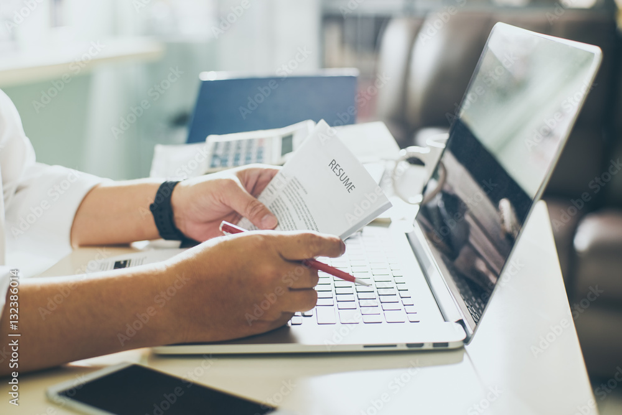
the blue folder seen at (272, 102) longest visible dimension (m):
0.297
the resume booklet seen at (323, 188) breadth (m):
0.121
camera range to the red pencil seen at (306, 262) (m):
0.731
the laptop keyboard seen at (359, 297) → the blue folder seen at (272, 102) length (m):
0.717
